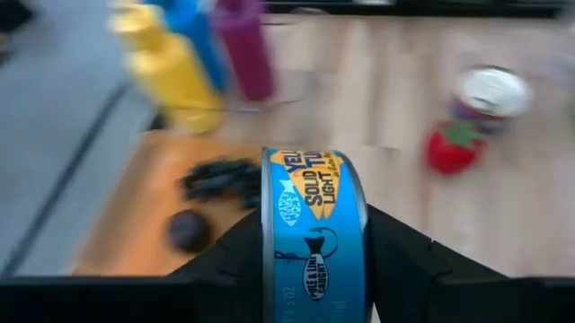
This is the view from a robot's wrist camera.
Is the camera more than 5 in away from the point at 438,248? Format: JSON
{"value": false}
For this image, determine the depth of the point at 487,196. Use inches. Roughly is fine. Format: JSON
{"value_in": 14}
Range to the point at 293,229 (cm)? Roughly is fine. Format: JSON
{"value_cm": 8}
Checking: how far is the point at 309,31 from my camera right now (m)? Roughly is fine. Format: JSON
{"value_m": 0.53}
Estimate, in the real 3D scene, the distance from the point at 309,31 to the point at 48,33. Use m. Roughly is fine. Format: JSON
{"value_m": 2.67}
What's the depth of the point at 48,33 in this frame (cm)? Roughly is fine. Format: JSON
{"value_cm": 223}
